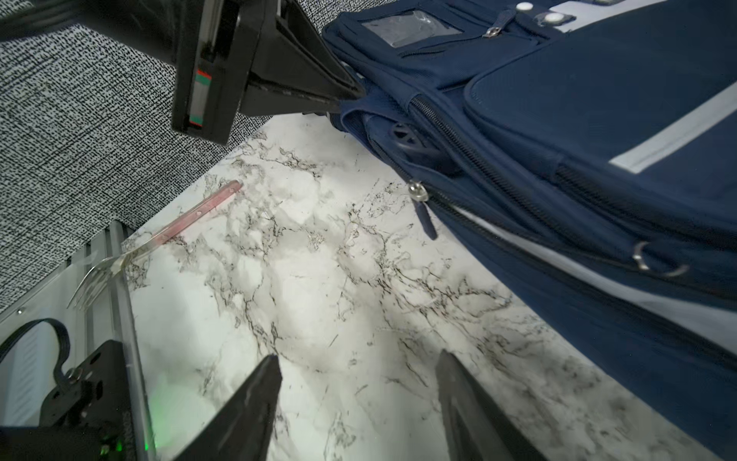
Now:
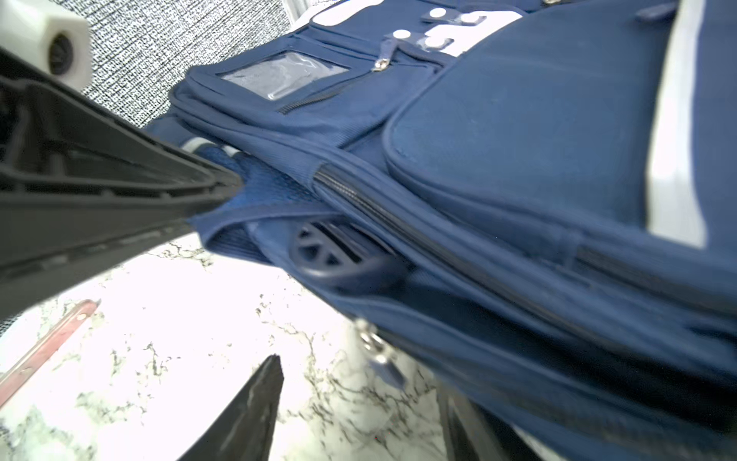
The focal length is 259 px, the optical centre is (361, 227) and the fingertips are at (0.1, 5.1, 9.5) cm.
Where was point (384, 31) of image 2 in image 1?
[510, 2]
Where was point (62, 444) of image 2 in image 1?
[216, 258]
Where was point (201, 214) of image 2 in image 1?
[345, 99]
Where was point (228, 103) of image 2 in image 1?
[363, 43]
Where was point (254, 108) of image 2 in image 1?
[380, 50]
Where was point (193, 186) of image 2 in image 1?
[345, 82]
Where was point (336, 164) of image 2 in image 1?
[428, 96]
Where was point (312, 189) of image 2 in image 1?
[407, 110]
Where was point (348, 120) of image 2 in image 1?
[446, 71]
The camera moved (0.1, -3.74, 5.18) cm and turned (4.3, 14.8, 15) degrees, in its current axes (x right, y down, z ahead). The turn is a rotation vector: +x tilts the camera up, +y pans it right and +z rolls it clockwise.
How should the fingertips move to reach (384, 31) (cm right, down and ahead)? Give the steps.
Match in image 1: (510, 2)
Lens distortion: small
Corrected for the turn = (510, 2) rotated by (-4.3, -14.8, -15) degrees = (375, 31)
Disparity in x = 375 − 384 = -9 px, too small to triangulate
Estimated depth ≈ 22.3 cm
Right of the camera ≈ 2.0 cm
Down from the camera ≈ -15.7 cm
Offset = (right, down, depth) − fingertips = (2.0, -15.7, 22.3) − (0.1, 5.1, 9.5) = (1.9, -20.8, 12.8) cm
Would the fingertips close on that exact spot? no
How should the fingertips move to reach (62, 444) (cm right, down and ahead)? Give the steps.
Match in image 1: (216, 258)
Lens distortion: small, but non-square pixels can throw off triangulation
Estimated depth ≈ 17.2 cm
Right of the camera ≈ -19.9 cm
Down from the camera ≈ 13.6 cm
Offset = (right, down, depth) − fingertips = (-19.9, 13.6, 17.2) − (0.1, 5.1, 9.5) = (-20.0, 8.5, 7.7) cm
Would the fingertips close on that exact spot? no
